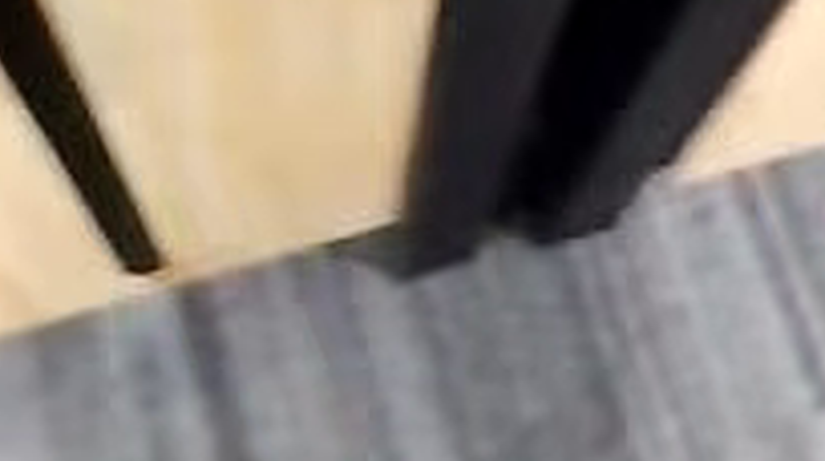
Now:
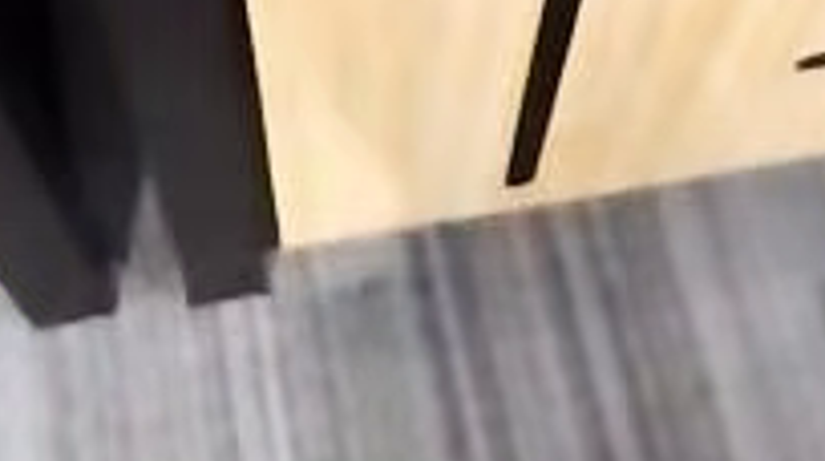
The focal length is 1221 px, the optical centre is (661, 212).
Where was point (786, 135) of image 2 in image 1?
out of view
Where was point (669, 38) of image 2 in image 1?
out of view
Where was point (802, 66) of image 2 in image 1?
out of view
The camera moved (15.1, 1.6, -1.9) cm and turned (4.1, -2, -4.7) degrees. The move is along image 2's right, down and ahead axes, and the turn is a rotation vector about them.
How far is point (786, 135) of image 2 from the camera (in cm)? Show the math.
Same point in image 1: out of view, so can't triangulate
Depth: about 69.0 cm
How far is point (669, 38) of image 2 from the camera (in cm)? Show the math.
Same point in image 1: out of view, so can't triangulate
Depth: about 56.4 cm
